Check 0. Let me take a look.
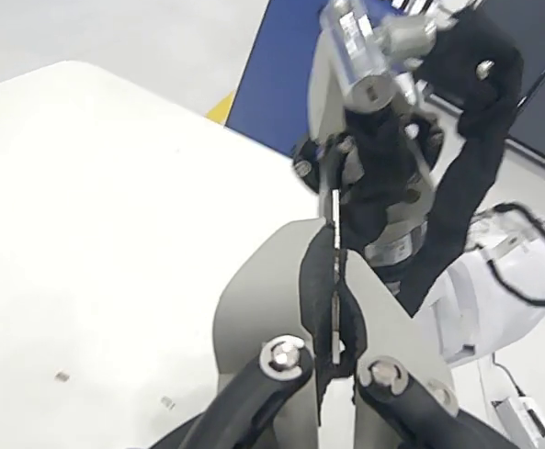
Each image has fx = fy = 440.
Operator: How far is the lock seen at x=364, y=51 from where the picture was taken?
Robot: 0.170 m
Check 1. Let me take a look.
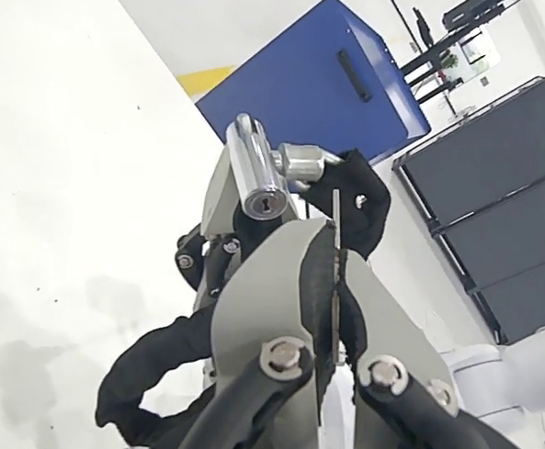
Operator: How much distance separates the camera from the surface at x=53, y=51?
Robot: 0.572 m
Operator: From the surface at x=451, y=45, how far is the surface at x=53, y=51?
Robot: 2.553 m
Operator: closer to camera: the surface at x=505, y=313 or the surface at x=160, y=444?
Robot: the surface at x=160, y=444
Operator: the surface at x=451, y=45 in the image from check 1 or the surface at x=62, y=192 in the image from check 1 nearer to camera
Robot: the surface at x=62, y=192 in the image from check 1
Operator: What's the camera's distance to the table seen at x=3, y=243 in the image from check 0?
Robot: 0.433 m
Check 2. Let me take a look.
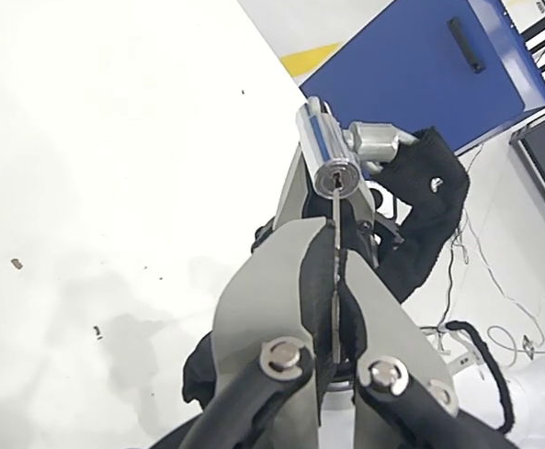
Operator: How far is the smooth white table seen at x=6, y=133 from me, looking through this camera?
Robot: 0.412 m
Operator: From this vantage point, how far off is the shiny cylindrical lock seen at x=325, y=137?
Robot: 0.188 m
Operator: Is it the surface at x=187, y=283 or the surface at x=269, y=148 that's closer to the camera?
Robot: the surface at x=187, y=283
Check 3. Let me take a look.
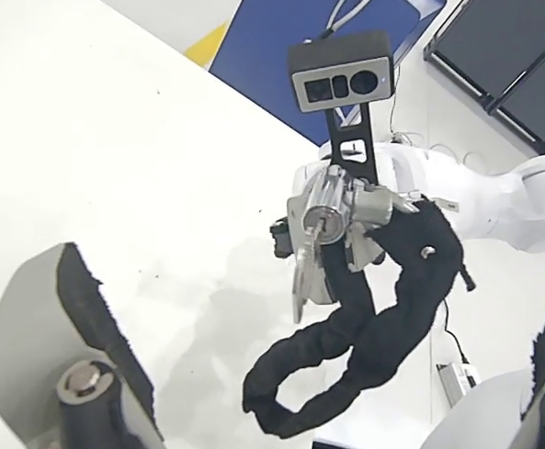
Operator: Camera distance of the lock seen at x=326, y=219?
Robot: 0.200 m
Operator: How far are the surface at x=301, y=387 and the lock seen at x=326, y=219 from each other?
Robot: 0.312 m
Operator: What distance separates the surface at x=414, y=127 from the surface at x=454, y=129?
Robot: 0.554 m
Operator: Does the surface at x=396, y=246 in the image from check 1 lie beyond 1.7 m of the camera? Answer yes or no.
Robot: yes
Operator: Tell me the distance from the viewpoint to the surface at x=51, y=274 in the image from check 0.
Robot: 0.422 m
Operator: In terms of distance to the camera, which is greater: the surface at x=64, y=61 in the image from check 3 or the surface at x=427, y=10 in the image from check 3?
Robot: the surface at x=427, y=10 in the image from check 3
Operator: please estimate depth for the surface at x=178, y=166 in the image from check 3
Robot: 0.600 m
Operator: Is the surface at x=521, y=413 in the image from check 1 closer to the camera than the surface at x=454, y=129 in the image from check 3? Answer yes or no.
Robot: yes
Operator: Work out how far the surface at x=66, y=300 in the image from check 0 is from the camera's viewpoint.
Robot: 0.407 m
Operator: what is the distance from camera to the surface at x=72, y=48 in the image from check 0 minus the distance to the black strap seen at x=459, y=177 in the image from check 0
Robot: 2.001 m
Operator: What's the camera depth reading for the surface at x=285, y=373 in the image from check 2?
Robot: 0.085 m
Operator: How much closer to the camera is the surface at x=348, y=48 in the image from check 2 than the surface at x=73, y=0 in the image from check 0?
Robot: 1.482 m
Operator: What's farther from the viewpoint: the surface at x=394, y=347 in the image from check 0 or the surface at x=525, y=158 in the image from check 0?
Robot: the surface at x=525, y=158 in the image from check 0
